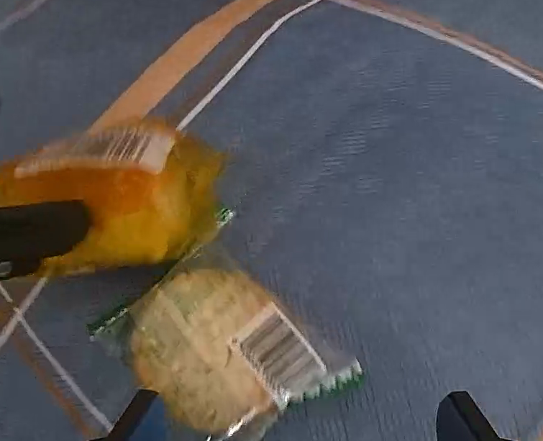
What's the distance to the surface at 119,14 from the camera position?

Approximately 25.2 centimeters.

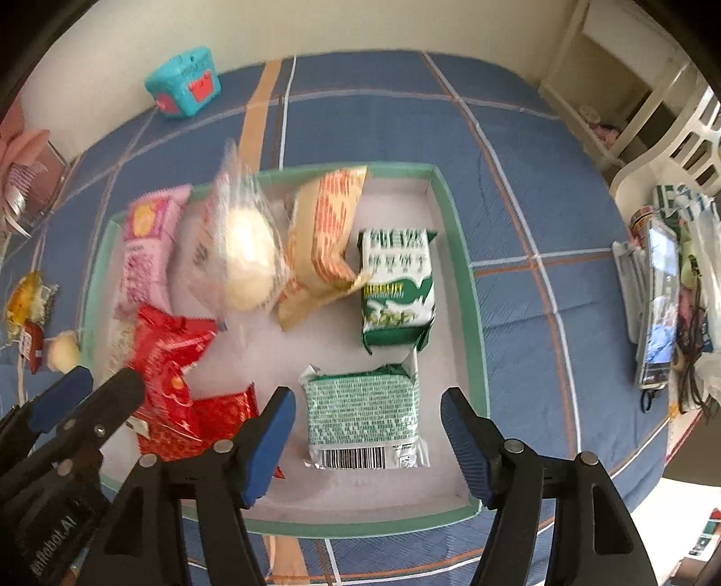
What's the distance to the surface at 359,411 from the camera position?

Approximately 13.6 centimeters.

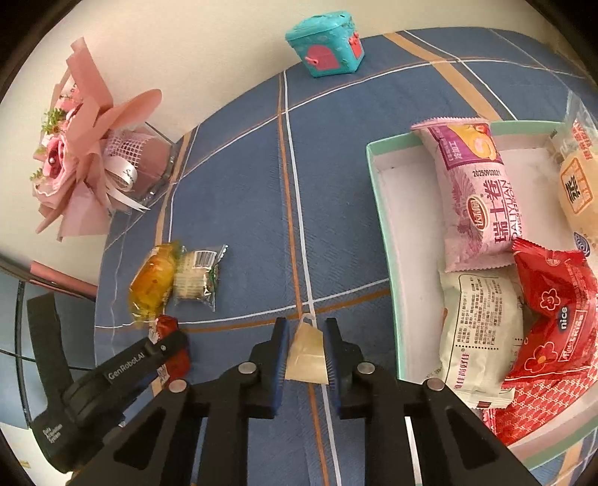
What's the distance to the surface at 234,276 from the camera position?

Approximately 20.5 centimeters.

